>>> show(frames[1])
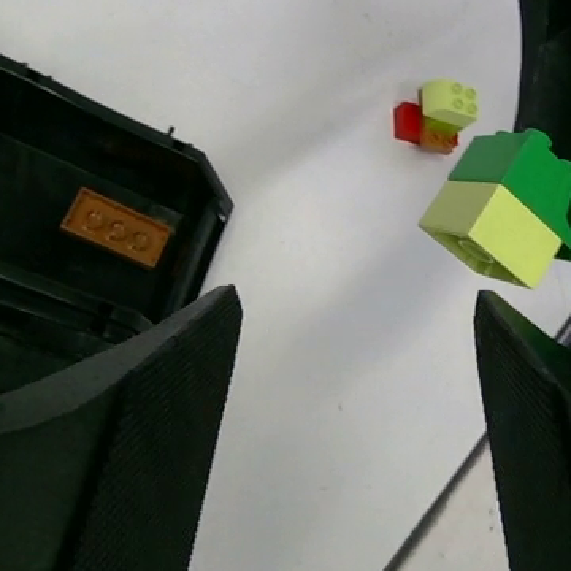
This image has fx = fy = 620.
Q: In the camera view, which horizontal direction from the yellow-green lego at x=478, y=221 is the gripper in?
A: left
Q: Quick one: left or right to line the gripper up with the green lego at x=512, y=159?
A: right
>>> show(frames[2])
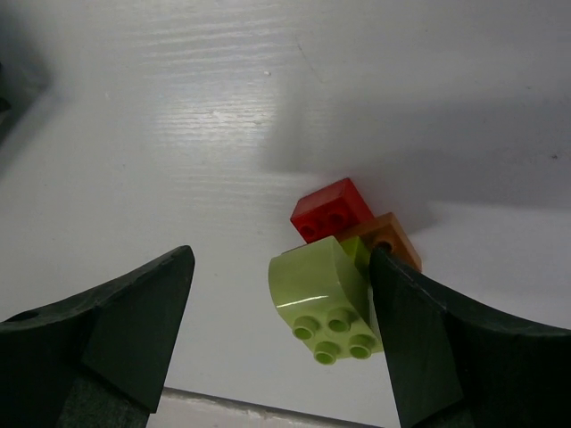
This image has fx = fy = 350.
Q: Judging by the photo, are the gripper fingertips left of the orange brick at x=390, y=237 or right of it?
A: left
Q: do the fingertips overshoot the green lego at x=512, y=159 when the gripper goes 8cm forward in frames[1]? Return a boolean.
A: true
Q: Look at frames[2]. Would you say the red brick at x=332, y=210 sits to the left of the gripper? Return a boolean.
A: false
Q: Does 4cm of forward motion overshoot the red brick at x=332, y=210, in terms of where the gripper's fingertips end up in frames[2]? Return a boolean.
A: true
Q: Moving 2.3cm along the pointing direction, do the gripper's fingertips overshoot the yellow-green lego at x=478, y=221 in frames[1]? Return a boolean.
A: false
